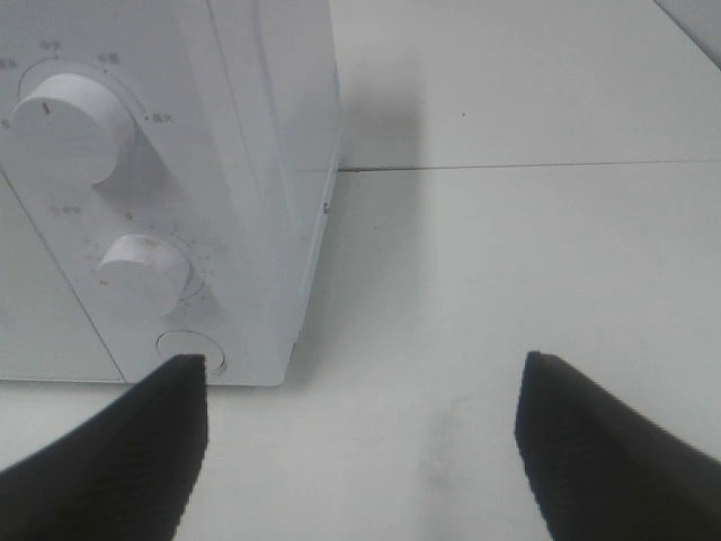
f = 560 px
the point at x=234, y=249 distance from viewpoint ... 24.9 centimetres.
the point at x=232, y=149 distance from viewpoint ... 23.2 centimetres.
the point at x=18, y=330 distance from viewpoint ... 30.1 centimetres.
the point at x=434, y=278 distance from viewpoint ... 39.6 centimetres.
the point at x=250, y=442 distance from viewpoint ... 30.4 centimetres.
